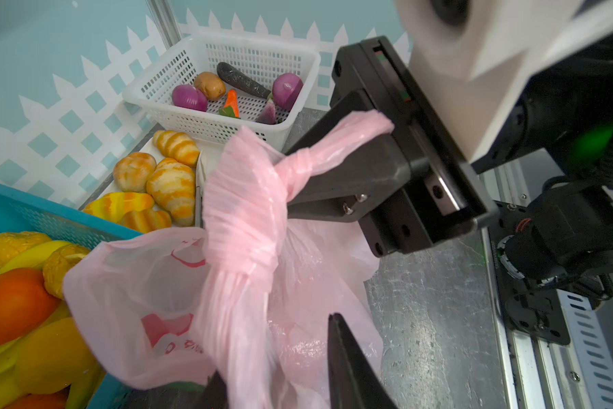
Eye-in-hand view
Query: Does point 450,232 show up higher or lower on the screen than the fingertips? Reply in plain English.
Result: In the shot, point 450,232 appears higher than the fingertips.
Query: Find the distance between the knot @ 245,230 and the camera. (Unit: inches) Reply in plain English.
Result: From where the picture was taken, the knot @ 245,230 is about 3 inches away.
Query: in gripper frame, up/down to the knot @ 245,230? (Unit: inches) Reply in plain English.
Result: The gripper-frame vertical offset from the gripper line to the knot @ 245,230 comes out to 2 inches up.
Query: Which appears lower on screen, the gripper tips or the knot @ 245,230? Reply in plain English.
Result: In the picture, the gripper tips appear lower than the knot @ 245,230.
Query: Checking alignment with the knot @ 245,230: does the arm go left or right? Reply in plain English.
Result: The knot @ 245,230 lies to the gripper's left.
